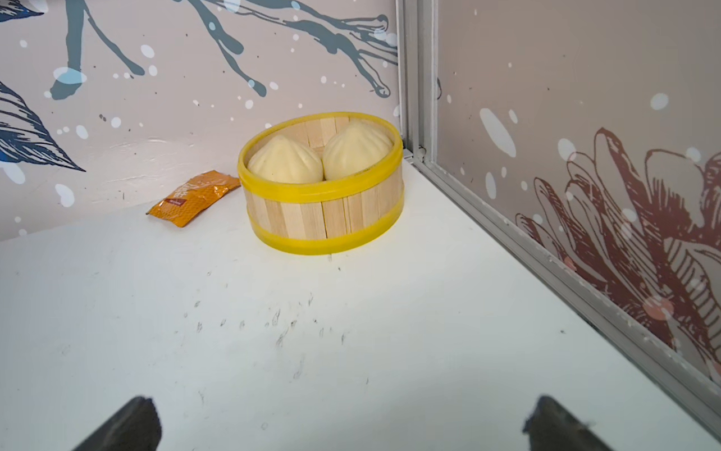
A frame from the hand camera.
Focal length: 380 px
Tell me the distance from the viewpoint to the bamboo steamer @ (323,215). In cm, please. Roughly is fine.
The camera is 33 centimeters from the bamboo steamer @ (323,215).
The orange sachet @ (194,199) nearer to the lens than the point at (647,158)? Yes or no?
no
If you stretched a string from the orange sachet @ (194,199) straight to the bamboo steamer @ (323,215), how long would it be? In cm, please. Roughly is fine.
Straight line: 18 centimeters.
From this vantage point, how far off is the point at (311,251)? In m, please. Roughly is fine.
Estimated at 0.34 meters.
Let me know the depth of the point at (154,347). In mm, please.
Close to 275 millimeters.
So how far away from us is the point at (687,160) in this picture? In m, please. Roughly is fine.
Maybe 0.27 meters.
